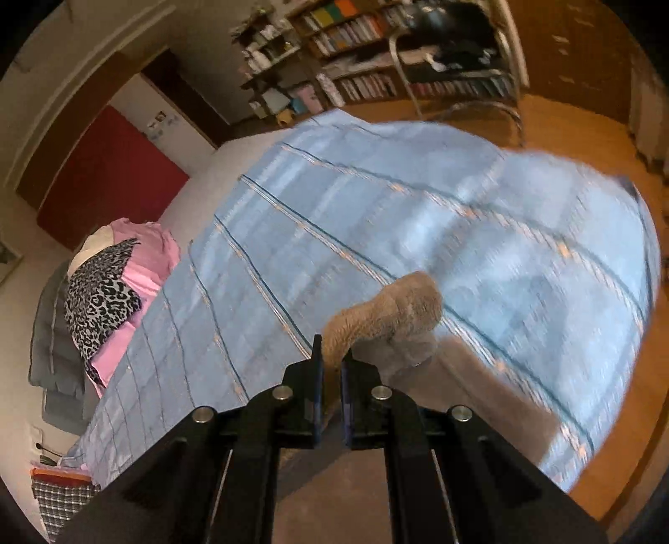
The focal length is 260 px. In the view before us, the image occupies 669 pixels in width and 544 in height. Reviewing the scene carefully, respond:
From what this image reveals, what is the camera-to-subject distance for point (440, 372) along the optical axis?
0.606 feet

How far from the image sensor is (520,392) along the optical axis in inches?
6.19

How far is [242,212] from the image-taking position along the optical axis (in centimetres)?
57.3

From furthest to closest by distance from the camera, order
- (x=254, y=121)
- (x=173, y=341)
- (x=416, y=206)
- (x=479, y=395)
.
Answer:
(x=254, y=121) → (x=173, y=341) → (x=416, y=206) → (x=479, y=395)

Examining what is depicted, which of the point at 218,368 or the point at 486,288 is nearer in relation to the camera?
the point at 486,288

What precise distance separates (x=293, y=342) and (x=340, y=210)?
21.6cm

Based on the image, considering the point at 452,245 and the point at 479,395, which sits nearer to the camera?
the point at 479,395

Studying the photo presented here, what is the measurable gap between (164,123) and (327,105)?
242.6 centimetres

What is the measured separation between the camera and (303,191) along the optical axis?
19.33 inches

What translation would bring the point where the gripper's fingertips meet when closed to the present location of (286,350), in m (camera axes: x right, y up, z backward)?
(-0.062, -0.063, -0.203)

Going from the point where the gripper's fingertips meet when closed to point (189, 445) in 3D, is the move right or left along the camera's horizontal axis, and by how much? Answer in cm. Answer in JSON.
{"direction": "left", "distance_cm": 3.9}

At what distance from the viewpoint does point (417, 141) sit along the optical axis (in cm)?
39.1

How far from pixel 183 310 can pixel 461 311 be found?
57.6cm

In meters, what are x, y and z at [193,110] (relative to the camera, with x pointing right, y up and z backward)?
(-2.290, 2.745, -3.153)

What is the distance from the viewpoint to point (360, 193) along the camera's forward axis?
395 mm

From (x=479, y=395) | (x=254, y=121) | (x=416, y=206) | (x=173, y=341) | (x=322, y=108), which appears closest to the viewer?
(x=479, y=395)

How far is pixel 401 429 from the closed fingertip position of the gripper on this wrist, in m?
0.07

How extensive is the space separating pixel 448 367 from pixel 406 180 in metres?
0.28

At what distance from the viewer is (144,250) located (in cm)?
113.6

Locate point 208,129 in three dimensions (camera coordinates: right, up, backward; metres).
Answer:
(-2.050, 2.438, -3.424)

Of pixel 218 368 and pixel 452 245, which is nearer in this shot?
pixel 452 245

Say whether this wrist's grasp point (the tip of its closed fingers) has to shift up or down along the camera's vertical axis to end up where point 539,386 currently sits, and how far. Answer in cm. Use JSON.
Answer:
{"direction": "down", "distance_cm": 5.8}

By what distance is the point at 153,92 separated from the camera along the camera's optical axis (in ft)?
7.43

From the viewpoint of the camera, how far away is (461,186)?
28.6 cm

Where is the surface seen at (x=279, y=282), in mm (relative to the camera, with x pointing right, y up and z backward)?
(-82, -10, -403)

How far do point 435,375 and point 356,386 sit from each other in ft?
0.45

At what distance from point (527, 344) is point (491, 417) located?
0.234 ft
